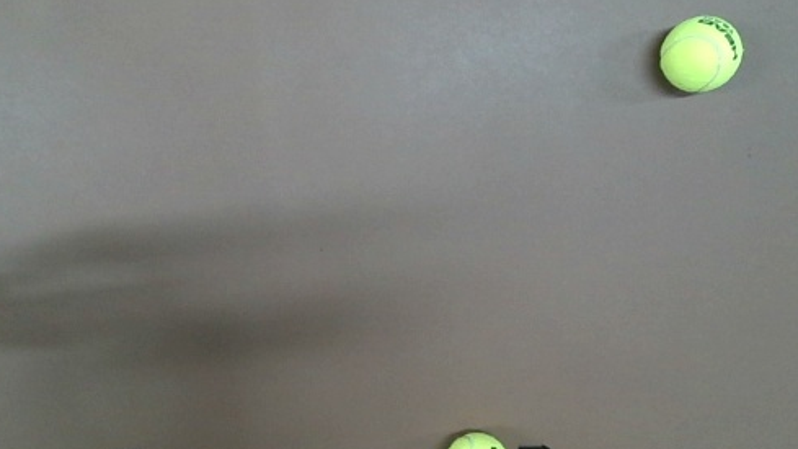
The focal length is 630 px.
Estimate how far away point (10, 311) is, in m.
0.678
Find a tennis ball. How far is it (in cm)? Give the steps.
Pixel: (702, 53)
Edges: (690, 20), (712, 88)
Apparent size = √((712 - 690)² + (88 - 20)²) = 71 px
True size ≈ 6.4 cm
Depth = focal length × true size / apparent size = 630 × 6.4 / 71 = 56.8 cm
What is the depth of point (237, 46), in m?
0.617
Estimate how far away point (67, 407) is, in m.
0.696
